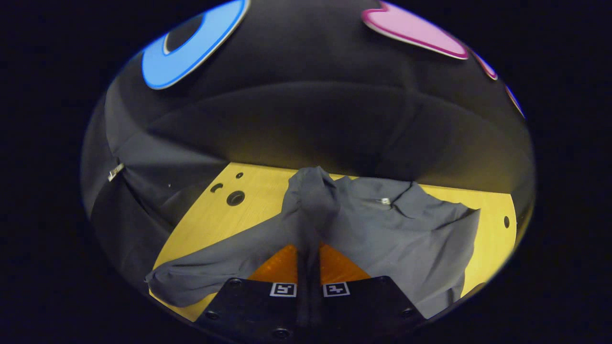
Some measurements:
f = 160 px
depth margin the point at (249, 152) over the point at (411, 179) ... 0.073 m
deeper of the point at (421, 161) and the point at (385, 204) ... the point at (385, 204)
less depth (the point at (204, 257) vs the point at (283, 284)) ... the point at (283, 284)
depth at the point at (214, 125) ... 0.285 m
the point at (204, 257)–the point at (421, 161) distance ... 0.502 m
